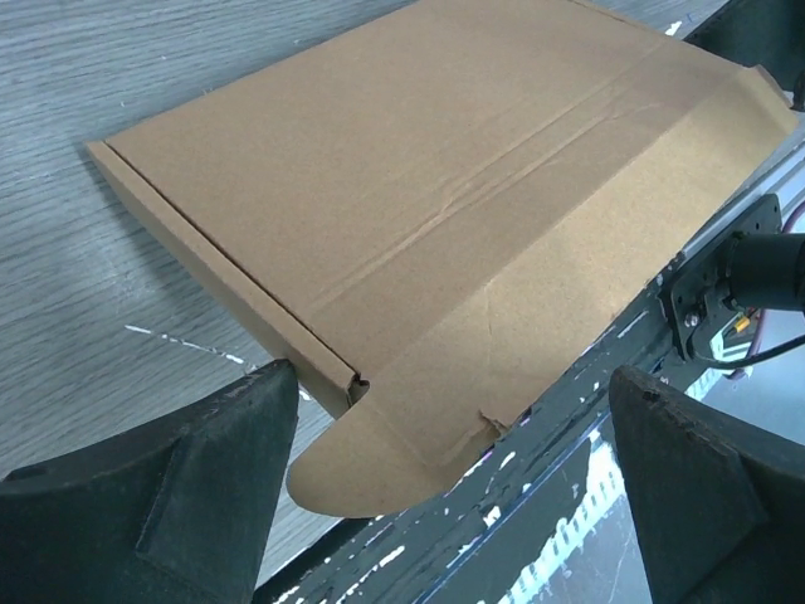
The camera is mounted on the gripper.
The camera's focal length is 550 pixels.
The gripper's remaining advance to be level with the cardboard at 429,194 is 4 centimetres.
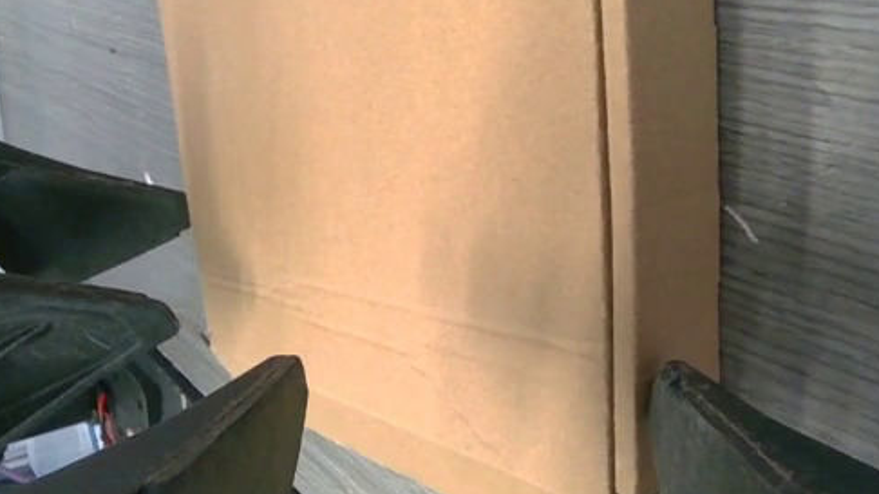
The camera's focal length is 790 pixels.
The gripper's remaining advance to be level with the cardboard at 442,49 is 6 centimetres.
